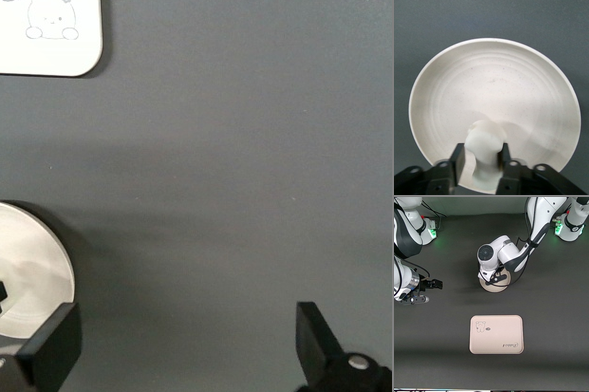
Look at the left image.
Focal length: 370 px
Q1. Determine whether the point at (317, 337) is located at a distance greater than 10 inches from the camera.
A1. no

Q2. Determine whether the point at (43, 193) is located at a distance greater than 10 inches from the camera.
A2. yes

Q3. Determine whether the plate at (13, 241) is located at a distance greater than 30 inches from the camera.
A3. no

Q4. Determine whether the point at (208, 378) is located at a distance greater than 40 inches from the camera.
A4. no

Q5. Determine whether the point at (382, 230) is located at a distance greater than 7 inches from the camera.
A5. yes

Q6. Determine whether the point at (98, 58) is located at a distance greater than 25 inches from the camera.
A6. no

